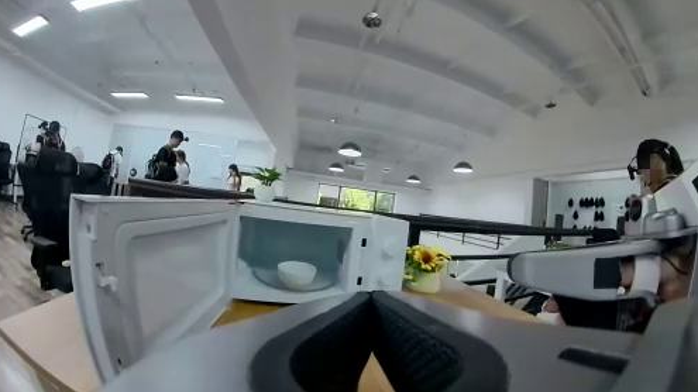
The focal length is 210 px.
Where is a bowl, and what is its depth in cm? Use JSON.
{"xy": [296, 274], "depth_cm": 49.6}
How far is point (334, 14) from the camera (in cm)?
257.4
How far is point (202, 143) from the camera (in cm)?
411.0
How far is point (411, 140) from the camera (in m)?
6.023
